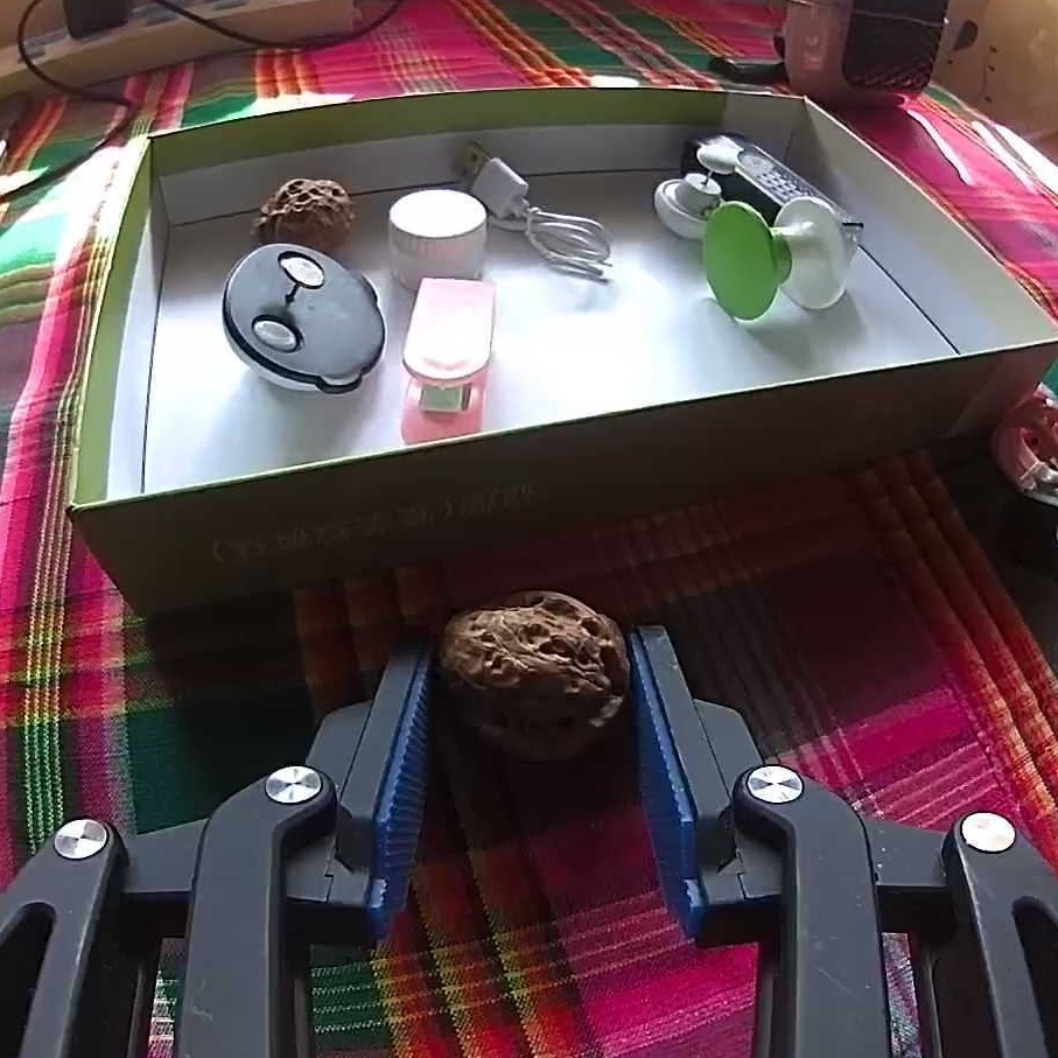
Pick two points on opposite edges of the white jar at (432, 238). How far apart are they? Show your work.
True size ≈ 2.7 cm
Edges: (388, 242), (487, 234)
Apparent size = sqrt((487 - 388)^2 + (242 - 234)^2) = 99 px
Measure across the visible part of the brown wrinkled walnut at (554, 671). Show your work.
True size ≈ 2.8 cm
Edges: (451, 702), (625, 651)
Apparent size = sqrt((625 - 451)^2 + (702 - 651)^2) = 181 px
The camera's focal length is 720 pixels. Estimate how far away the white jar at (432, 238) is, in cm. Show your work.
Distance = focal length * true size / apparent size = 720 * 2.7 / 99 = 19.6 cm
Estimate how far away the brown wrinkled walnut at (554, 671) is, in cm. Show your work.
Distance = focal length * true size / apparent size = 720 * 2.8 / 181 = 11.1 cm
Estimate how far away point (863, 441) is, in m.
0.157
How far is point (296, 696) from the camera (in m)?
0.122
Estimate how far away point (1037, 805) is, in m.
0.113
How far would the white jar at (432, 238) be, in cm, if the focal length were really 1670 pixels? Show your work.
Distance = focal length * true size / apparent size = 1670 * 2.7 / 99 = 45.5 cm
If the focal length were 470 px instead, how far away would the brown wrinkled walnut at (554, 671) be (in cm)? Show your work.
Distance = focal length * true size / apparent size = 470 * 2.8 / 181 = 7.3 cm
